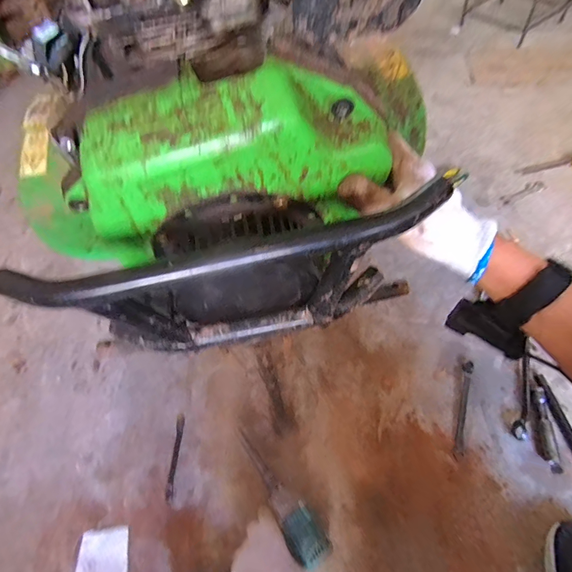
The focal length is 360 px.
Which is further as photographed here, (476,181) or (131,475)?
(476,181)

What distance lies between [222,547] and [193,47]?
2.387 ft

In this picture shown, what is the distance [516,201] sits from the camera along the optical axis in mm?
1075

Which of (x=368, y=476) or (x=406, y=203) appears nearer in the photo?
(x=406, y=203)

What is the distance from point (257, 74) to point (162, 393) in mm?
699

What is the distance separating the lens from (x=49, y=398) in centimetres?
77.5

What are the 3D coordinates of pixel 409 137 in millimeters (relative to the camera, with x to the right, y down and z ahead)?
(205, -245, 602)

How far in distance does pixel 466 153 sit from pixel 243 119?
1218mm

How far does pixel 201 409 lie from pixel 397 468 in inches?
15.79

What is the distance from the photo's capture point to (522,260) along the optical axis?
31.4cm

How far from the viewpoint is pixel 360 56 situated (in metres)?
0.63

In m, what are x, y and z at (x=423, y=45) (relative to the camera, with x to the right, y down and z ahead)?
(0.651, -1.136, 1.720)

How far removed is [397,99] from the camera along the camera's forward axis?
59.3cm

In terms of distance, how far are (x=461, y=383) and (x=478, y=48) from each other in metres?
1.58

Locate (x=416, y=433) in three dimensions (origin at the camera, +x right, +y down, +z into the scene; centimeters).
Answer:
(25.5, 28.9, 71.3)

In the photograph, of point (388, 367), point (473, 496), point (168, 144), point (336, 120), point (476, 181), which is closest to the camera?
point (168, 144)

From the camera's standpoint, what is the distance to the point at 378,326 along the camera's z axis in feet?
2.81

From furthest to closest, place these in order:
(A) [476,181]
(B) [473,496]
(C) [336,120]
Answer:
(A) [476,181] > (B) [473,496] > (C) [336,120]

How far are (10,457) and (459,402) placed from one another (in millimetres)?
893

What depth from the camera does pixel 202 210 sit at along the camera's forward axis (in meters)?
0.31

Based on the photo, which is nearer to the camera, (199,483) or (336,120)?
(336,120)

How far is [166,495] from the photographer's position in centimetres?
66.8

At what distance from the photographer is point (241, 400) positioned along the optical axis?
0.77 m
